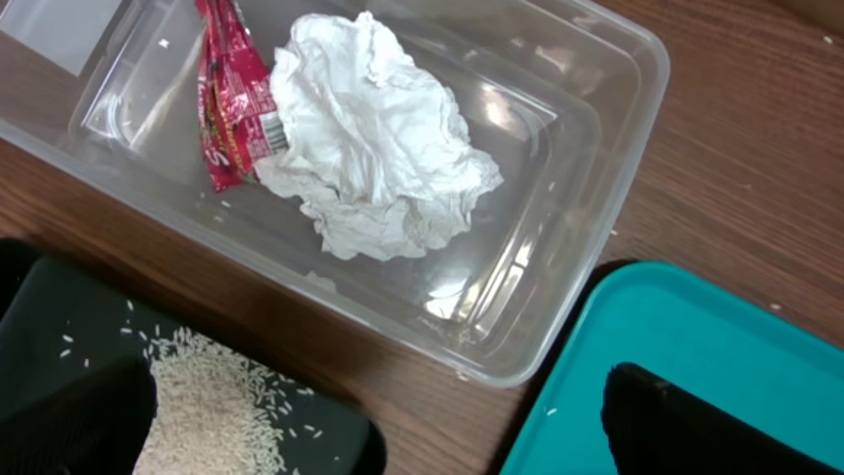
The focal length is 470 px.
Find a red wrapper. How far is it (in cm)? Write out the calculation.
Pixel: (241, 127)
Endpoints: (200, 81), (265, 66)
Apparent size = √((265 − 200)² + (81 − 66)²) = 67 px
Physical size ≈ 4.2 cm
Depth = focal length × physical size ÷ apparent size = 470 × 4.2 ÷ 67 = 29.5 cm
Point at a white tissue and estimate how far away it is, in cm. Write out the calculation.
Pixel: (384, 169)
Endpoints: (276, 49), (449, 239)
Apparent size = √((449 − 276)² + (239 − 49)²) = 257 px
Physical size ≈ 16.4 cm
Depth = focal length × physical size ÷ apparent size = 470 × 16.4 ÷ 257 = 30.0 cm
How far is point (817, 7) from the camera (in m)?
0.332
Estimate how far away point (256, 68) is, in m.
0.306
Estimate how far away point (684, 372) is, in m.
0.312
